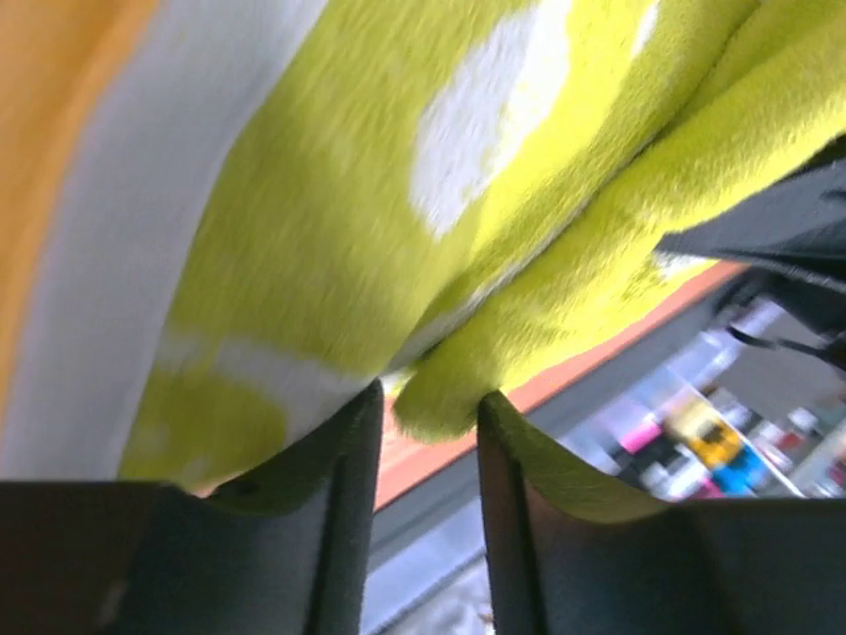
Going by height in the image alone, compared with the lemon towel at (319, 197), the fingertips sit lower.
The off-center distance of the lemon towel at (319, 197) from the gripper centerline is 1.7 centimetres left.
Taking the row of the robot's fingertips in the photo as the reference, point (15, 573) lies below it.
